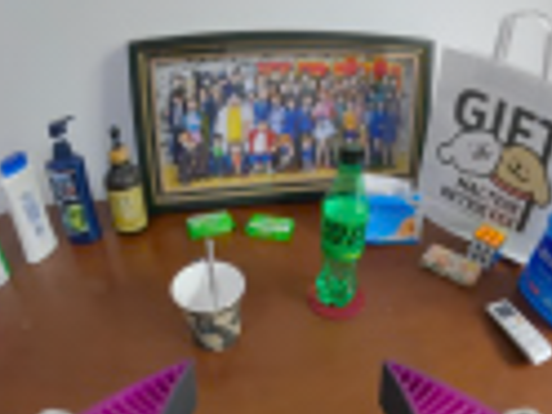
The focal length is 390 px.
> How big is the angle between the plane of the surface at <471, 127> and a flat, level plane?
Approx. 88 deg.
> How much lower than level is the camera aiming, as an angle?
Approx. 32 deg.
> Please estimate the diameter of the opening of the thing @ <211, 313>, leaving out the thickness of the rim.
Approx. 86mm.
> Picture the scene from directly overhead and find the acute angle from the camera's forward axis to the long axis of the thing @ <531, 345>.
Approx. 15 deg.
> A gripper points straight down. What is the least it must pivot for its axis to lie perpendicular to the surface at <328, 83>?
Approx. 77 deg.
